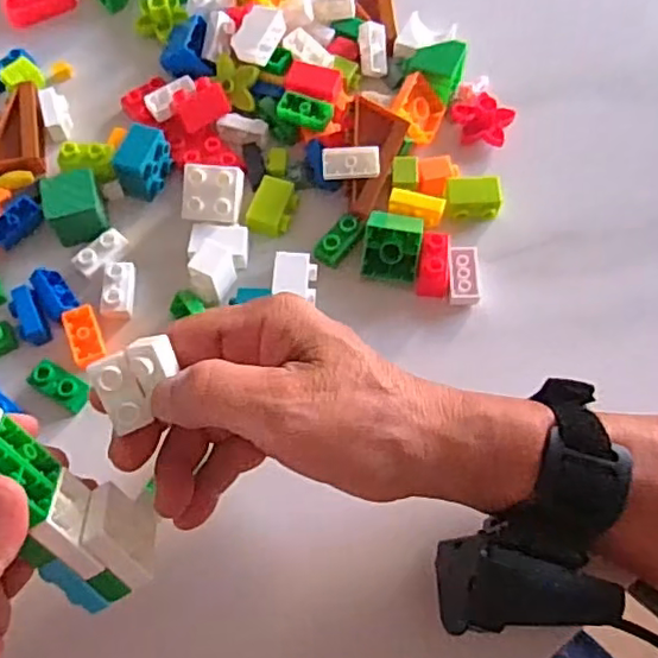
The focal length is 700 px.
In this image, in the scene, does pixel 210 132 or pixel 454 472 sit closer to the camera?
pixel 454 472

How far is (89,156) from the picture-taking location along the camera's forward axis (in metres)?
0.415

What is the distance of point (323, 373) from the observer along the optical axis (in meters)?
0.259

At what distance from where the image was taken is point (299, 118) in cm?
42.3

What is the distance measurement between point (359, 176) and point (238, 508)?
196 mm

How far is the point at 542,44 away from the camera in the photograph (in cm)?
47.7

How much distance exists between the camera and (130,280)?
15.52 inches

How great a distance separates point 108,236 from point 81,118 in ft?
0.352

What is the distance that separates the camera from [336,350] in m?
0.267

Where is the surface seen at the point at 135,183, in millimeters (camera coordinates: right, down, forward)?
(-113, -85, 408)

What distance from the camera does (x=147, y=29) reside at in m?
0.485

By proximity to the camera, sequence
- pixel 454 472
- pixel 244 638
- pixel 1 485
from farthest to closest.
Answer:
pixel 244 638, pixel 454 472, pixel 1 485

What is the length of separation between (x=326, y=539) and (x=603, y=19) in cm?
39.9

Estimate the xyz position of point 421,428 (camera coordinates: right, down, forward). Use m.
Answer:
(0.035, 0.038, 0.265)

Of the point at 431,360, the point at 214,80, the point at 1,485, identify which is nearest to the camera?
the point at 1,485

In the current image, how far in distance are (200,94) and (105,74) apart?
0.315ft

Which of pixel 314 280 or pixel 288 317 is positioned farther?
pixel 314 280

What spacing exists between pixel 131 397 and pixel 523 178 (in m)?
0.280

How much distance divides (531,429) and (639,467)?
51mm

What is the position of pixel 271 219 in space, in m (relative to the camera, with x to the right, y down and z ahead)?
(-0.034, -0.064, 0.407)

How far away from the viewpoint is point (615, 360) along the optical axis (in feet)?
1.239

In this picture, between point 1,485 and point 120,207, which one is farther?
point 120,207

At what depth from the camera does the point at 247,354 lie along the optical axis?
11.02 inches
